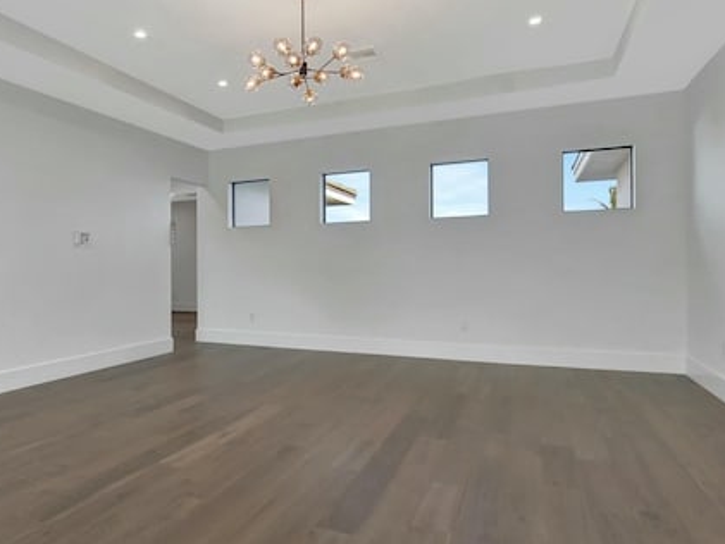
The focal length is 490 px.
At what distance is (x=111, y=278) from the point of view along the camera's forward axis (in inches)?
222

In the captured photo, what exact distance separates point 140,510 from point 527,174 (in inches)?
220

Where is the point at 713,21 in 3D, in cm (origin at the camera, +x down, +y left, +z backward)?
(-194, -266, -419)

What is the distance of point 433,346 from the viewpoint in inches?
259

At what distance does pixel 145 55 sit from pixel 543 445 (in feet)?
15.7

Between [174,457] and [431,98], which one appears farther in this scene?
[431,98]

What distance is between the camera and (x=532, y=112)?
248 inches

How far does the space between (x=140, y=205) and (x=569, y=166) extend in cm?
541

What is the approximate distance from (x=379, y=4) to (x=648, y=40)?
91.3 inches

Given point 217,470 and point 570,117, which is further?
point 570,117

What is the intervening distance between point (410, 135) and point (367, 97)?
91 centimetres

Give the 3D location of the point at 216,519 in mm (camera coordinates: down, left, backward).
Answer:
(1197, 718, -2282)

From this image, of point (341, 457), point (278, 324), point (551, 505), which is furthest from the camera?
point (278, 324)

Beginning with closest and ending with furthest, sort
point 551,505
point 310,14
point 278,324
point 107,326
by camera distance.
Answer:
point 551,505 → point 310,14 → point 107,326 → point 278,324

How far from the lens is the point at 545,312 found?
6262mm

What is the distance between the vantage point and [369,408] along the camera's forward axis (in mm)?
4248

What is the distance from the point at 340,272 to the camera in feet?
23.0

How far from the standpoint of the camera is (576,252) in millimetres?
6165

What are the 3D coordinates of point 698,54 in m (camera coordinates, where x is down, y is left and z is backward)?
(-1.96, -2.95, -4.86)

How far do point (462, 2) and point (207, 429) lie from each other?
3.87 metres

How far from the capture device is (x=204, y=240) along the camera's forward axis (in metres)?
7.69

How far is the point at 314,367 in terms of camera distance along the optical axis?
231 inches

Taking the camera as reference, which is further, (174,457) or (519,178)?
(519,178)
